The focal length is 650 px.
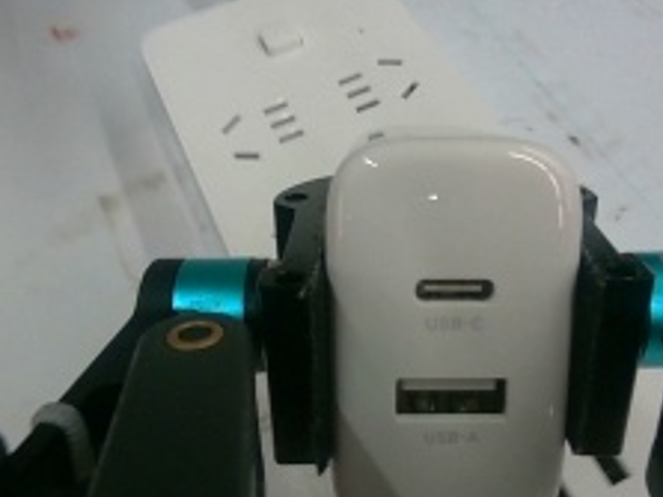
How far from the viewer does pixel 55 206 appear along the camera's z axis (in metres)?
0.228

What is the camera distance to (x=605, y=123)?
0.729 feet

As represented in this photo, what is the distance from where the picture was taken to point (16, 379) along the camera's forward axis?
0.196 meters

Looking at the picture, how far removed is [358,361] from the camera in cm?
9.2

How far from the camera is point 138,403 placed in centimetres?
6.6

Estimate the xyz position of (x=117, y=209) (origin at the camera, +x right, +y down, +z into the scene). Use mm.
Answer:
(-72, -13, 225)

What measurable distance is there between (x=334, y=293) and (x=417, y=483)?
31 millimetres

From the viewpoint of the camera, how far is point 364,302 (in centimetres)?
9.1

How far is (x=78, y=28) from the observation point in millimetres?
276

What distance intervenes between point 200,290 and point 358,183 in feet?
0.086

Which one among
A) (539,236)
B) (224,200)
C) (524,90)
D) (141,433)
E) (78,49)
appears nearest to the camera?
(141,433)

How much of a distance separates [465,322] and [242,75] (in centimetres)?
14.4

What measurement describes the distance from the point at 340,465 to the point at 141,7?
0.240 metres

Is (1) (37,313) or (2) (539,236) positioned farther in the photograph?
(1) (37,313)

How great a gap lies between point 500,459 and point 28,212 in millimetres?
191

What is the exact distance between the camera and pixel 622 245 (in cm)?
19.6

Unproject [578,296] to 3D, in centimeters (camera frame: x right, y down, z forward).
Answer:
(3.5, 0.7, 8.8)

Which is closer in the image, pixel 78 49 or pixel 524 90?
pixel 524 90

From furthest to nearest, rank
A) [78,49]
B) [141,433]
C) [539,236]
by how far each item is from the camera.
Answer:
[78,49] > [539,236] > [141,433]

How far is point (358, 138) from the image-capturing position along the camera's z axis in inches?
7.52

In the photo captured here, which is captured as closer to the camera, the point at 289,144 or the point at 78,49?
the point at 289,144

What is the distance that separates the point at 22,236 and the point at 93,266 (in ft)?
0.098

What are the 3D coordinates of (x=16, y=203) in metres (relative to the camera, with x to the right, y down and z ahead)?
(-0.108, -0.015, 0.231)
